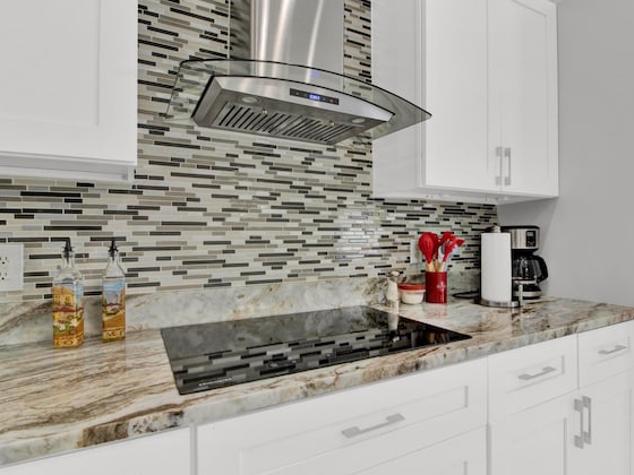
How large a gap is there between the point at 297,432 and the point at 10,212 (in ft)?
3.27

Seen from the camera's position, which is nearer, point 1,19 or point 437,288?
point 1,19

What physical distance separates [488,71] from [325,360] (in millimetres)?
1411

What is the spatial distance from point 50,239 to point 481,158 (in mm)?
1591

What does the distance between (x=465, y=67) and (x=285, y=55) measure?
30.9 inches

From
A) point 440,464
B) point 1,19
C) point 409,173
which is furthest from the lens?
point 409,173

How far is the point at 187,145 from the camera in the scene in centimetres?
132

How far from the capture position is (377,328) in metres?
1.29

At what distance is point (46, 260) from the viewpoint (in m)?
1.14

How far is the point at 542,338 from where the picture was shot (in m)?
1.25

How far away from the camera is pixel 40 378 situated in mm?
852

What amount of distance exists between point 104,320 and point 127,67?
27.6 inches

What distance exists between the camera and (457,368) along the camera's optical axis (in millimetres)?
1064

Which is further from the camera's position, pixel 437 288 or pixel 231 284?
pixel 437 288

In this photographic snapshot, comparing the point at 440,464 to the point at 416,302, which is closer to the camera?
the point at 440,464

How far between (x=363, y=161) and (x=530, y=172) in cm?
80

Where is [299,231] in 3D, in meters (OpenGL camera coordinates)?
(-0.07, 0.03, -1.53)

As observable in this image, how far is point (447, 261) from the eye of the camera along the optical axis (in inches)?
74.1

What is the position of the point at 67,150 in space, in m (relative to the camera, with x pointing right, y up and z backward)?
(-0.57, 0.20, -0.89)

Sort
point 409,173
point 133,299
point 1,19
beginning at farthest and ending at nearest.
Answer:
1. point 409,173
2. point 133,299
3. point 1,19

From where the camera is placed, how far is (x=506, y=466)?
1.16 meters

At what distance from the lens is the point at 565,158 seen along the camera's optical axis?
1858mm

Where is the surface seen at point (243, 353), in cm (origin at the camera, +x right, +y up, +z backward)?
(-20, -32, -104)
